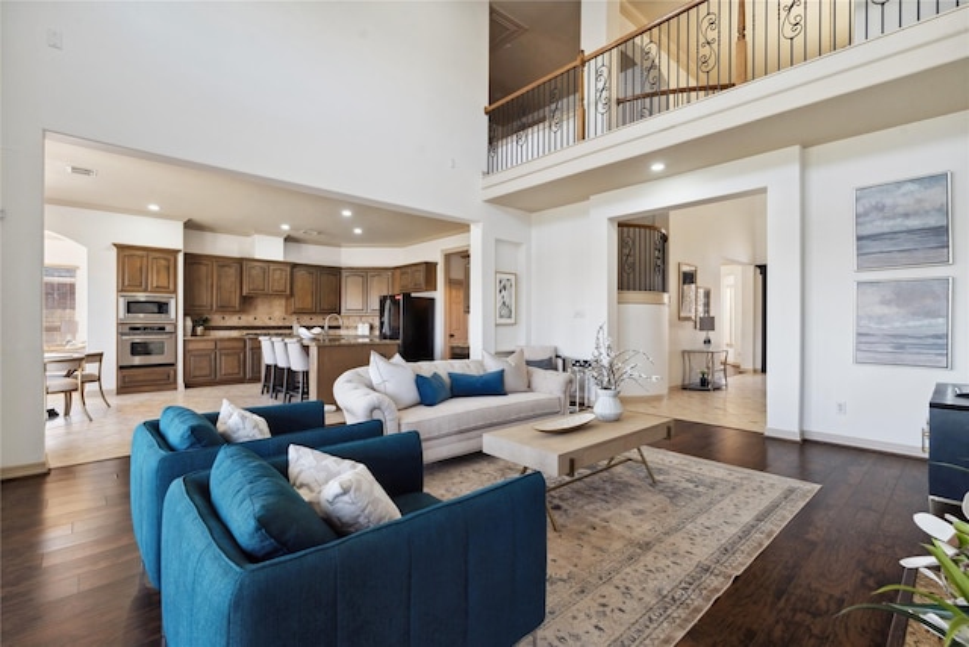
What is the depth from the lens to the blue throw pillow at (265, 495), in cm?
109.5
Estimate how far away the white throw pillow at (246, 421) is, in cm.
215.4
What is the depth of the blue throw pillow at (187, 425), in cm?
189.1
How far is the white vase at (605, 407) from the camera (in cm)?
317.6
